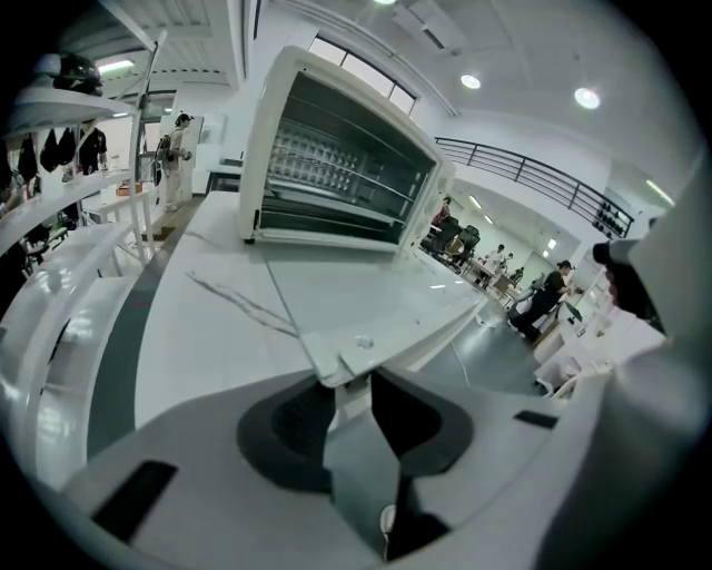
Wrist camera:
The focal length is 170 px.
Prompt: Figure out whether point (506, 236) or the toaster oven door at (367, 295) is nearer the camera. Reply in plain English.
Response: Going with the toaster oven door at (367, 295).

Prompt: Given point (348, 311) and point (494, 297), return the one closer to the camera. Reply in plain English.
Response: I'd say point (348, 311).

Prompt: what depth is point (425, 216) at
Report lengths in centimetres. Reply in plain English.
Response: Estimated at 37.4 cm.

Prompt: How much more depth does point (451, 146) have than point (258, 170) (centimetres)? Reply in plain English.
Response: 393.3 cm.

